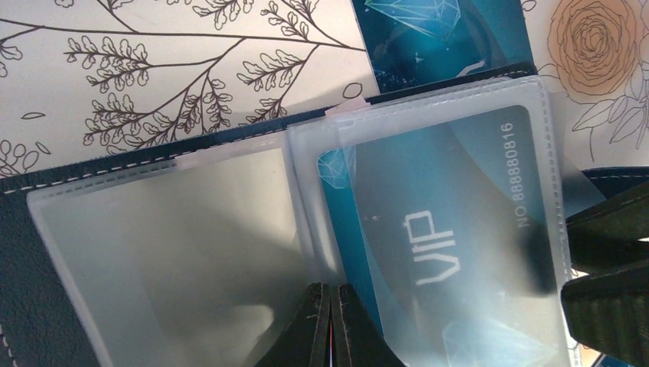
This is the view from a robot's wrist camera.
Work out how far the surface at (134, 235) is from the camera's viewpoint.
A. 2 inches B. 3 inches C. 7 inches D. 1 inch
B
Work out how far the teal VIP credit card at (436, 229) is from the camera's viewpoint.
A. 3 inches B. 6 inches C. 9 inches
A
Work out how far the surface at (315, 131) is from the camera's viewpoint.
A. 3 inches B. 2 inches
A
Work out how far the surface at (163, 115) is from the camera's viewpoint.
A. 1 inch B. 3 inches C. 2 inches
B
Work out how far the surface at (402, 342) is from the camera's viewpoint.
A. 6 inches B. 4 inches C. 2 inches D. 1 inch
B
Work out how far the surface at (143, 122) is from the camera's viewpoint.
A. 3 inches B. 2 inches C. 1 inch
A
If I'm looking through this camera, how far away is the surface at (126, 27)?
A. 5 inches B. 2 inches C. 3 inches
C
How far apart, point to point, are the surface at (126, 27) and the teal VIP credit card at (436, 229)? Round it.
4 inches
